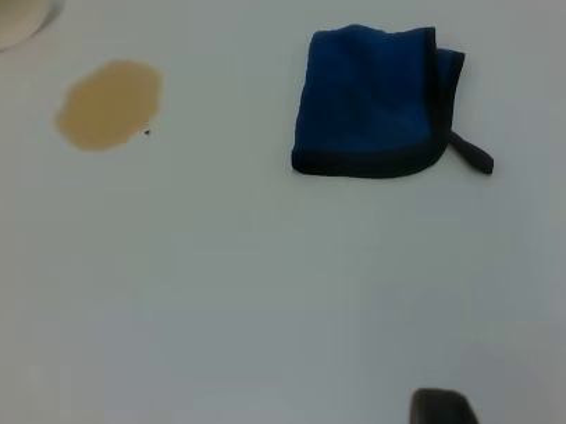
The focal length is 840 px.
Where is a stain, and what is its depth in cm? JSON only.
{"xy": [113, 104], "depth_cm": 62.3}
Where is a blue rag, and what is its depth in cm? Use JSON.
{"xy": [380, 91], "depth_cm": 59.6}
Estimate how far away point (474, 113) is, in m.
0.596
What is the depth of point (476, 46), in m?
0.631
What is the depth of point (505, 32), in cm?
63.7
